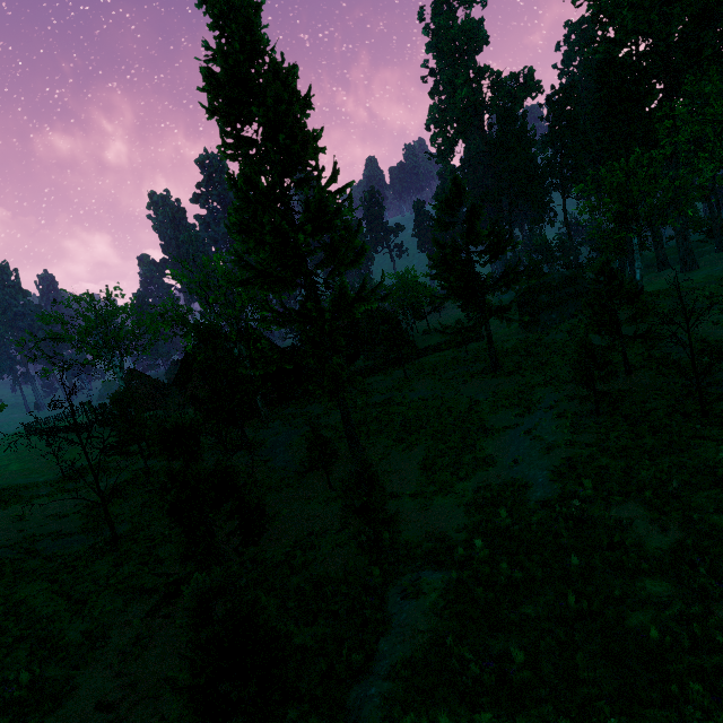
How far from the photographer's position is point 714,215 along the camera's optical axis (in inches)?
1601

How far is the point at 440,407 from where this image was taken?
81.3ft

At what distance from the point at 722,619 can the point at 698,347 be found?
56.3 ft

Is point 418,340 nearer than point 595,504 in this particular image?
No

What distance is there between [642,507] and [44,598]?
18.9 metres

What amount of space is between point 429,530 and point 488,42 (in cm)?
8435

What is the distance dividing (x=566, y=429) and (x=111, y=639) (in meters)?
17.8

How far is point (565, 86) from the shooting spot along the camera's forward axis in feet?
177

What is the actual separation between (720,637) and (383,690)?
5578mm

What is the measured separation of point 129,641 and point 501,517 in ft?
38.3

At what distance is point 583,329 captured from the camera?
27.5 metres

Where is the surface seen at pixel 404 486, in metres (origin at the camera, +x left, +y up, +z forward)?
(-2.04, -5.85, 16.95)

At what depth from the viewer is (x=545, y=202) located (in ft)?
196

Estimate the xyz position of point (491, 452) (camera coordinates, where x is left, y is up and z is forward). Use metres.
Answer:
(-6.43, -4.48, 17.83)

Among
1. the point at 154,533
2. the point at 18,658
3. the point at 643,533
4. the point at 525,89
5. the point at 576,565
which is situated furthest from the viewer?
the point at 525,89

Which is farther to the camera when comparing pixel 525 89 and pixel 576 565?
pixel 525 89

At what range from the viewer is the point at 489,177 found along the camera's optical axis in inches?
2970

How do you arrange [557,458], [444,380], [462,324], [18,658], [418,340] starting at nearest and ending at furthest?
[18,658], [557,458], [444,380], [462,324], [418,340]

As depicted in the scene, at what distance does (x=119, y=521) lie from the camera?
18.3 meters

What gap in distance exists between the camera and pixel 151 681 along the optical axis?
873 cm

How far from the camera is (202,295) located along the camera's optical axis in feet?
88.6

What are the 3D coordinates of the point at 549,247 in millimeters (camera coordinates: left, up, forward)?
(-31869, 19236, 61250)

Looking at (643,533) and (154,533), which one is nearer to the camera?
(643,533)
